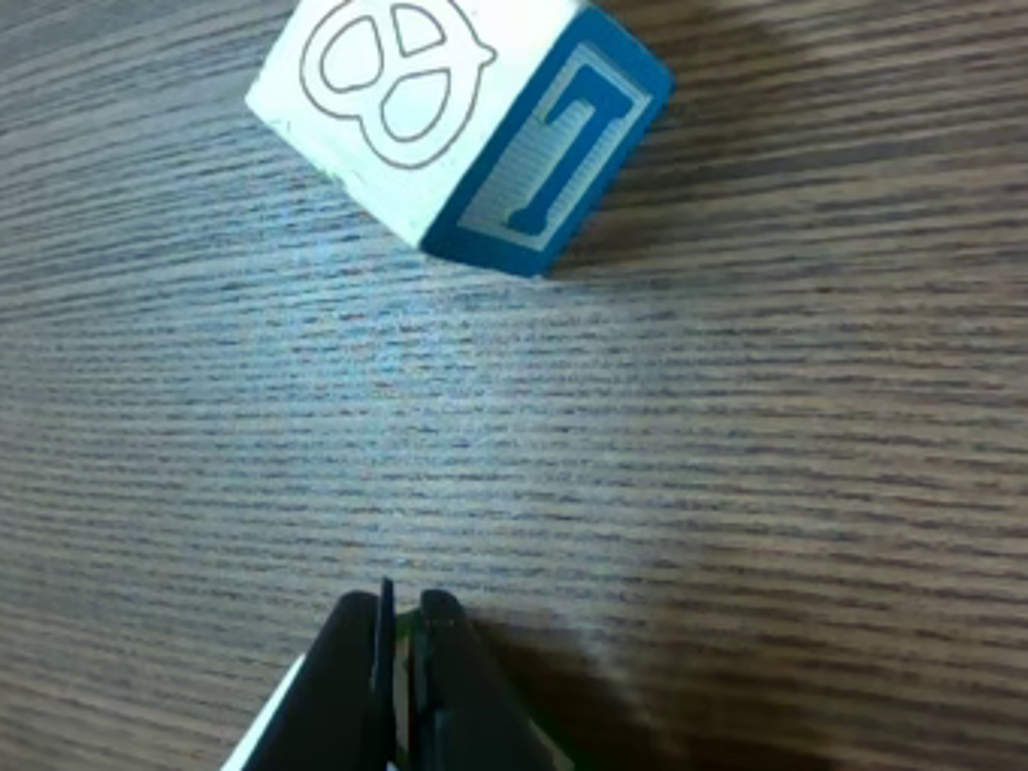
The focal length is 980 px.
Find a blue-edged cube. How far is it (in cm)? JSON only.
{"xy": [455, 92], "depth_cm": 9.7}
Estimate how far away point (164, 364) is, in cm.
15.7
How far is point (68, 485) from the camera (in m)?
0.166
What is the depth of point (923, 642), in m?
0.098
